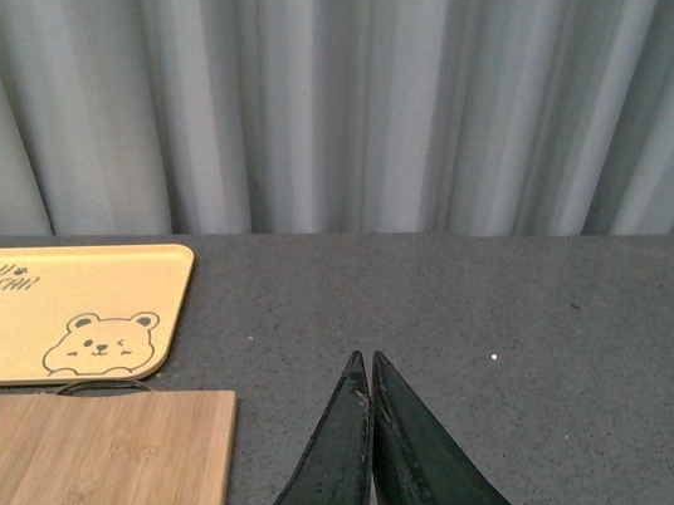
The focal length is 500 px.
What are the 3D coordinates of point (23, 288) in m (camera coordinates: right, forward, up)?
(-0.366, 0.563, -0.042)

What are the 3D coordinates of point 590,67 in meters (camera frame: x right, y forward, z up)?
(0.306, 0.616, 0.224)

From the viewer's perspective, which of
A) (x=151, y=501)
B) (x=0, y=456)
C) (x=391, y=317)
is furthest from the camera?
(x=391, y=317)

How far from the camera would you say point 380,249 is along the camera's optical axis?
66.2cm

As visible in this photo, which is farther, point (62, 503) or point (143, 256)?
point (143, 256)

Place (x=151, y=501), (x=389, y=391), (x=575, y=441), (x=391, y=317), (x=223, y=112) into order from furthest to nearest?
1. (x=223, y=112)
2. (x=391, y=317)
3. (x=575, y=441)
4. (x=151, y=501)
5. (x=389, y=391)

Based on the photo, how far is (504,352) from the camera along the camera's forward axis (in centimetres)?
49.8

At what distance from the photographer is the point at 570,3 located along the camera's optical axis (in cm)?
57.4

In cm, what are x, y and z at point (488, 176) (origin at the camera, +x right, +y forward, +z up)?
(20.3, 68.2, 10.2)

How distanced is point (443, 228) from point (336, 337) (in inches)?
11.98

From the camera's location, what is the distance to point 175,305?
53.9 cm

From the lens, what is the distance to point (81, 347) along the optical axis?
19.05 inches

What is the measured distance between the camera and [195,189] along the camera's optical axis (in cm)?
66.2

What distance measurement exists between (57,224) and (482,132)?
593 mm

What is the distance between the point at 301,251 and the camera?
655 mm

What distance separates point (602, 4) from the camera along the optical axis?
58.0cm

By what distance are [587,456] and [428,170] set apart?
14.99 inches

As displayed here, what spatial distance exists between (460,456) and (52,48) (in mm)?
631

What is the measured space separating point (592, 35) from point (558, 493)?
508 mm

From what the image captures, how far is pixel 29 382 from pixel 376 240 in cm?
43.5

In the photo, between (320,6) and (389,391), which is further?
(320,6)

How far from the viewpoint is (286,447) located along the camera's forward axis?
0.395 metres

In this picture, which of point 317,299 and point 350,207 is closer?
point 317,299
